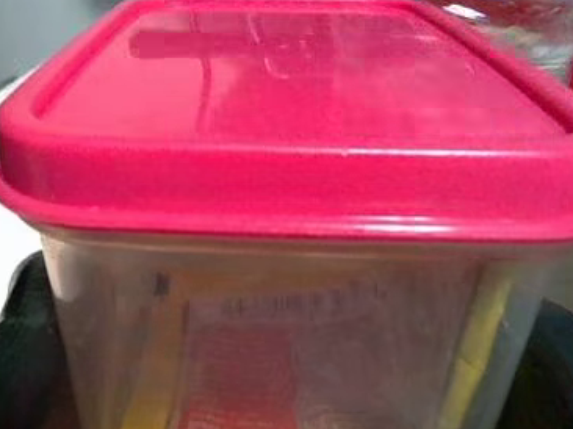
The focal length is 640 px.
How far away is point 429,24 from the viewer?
0.12 m

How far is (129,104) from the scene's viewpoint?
0.207 ft

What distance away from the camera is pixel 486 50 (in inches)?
3.60

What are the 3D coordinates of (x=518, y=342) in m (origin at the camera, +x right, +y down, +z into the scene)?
(0.024, 0.013, 0.069)

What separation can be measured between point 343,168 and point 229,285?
17 mm

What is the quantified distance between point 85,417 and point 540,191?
5.4 cm

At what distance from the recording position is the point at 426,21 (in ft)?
0.40

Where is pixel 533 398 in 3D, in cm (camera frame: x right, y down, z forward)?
(2.7, 2.0, 7.2)

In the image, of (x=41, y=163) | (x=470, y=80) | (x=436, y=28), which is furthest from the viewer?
(x=436, y=28)

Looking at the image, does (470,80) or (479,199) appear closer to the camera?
(479,199)

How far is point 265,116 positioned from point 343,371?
1.13 inches

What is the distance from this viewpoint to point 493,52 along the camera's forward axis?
0.09 meters

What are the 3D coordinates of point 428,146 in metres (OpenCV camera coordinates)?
(0.012, -0.006, 0.056)

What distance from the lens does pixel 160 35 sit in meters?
0.10

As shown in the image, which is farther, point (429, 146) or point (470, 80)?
point (470, 80)

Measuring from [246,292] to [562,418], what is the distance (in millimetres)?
34

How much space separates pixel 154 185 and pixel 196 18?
2.51 inches

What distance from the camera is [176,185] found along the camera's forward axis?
0.175ft

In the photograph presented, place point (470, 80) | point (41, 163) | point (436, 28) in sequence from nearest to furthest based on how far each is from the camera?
point (41, 163), point (470, 80), point (436, 28)

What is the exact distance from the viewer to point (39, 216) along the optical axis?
5.4cm

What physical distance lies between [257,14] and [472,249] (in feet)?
0.23

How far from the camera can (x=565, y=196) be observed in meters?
0.06

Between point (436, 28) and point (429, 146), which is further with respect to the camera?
point (436, 28)
